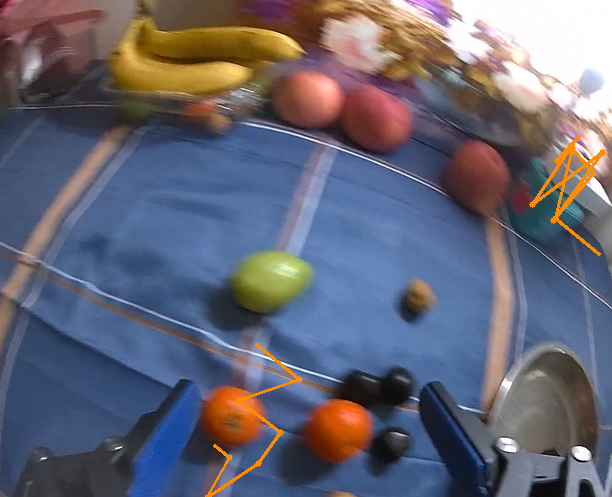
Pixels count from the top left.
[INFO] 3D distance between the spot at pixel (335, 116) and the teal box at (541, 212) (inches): 10.7
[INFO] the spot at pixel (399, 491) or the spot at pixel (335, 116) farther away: spot at pixel (335, 116)
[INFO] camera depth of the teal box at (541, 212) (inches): 10.9
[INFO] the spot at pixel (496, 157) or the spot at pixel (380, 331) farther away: spot at pixel (496, 157)
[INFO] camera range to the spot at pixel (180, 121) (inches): 10.8
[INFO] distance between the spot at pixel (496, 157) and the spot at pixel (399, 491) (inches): 13.1
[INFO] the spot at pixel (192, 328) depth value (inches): 7.2
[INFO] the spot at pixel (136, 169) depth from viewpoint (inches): 9.5
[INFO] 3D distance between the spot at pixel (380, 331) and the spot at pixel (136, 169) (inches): 10.2
